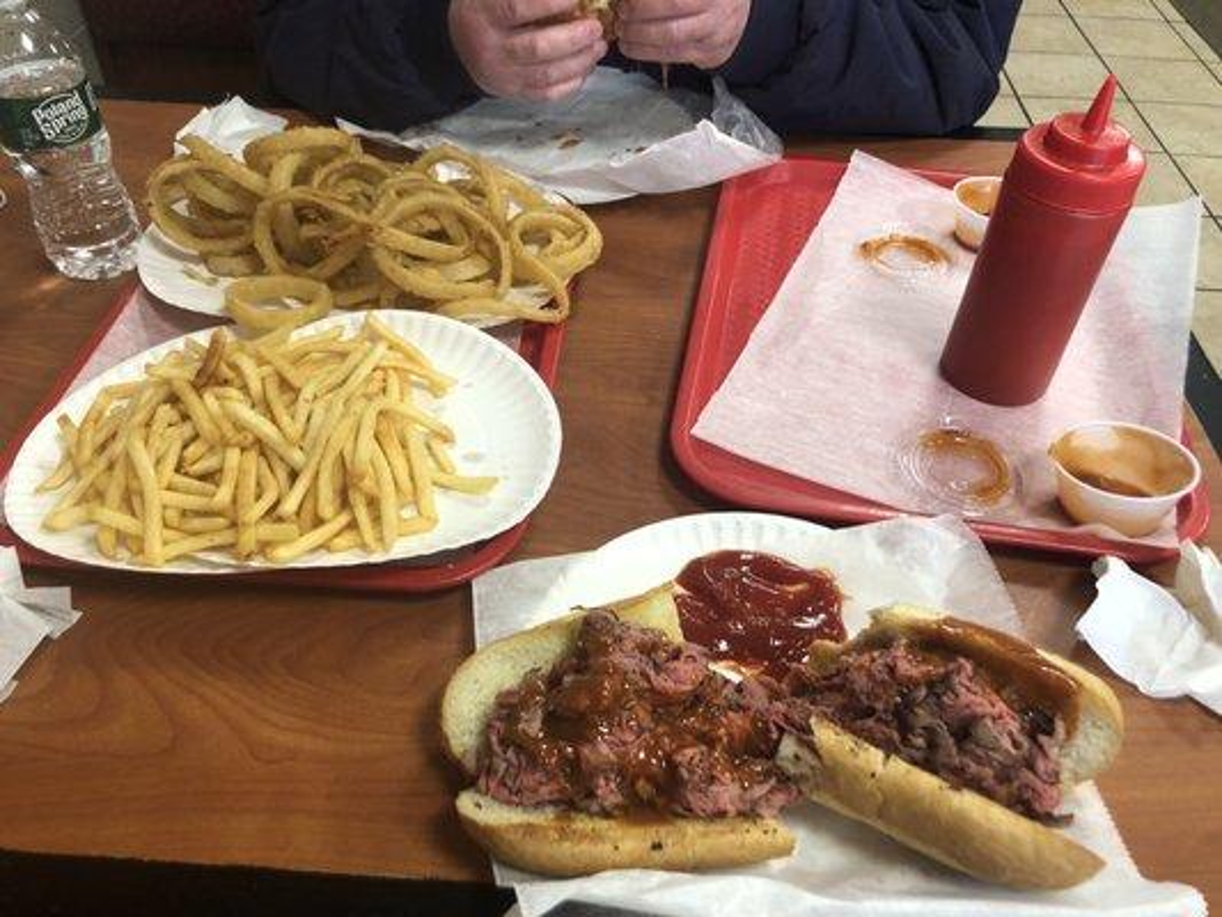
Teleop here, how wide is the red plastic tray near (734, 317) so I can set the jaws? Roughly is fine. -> roughly 274 mm
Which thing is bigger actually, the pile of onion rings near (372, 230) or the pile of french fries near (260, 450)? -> the pile of onion rings
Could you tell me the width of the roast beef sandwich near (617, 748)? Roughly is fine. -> roughly 130 mm
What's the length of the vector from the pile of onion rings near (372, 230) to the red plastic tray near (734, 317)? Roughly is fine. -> roughly 183 mm
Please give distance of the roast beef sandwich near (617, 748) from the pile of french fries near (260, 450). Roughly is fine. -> roughly 206 mm
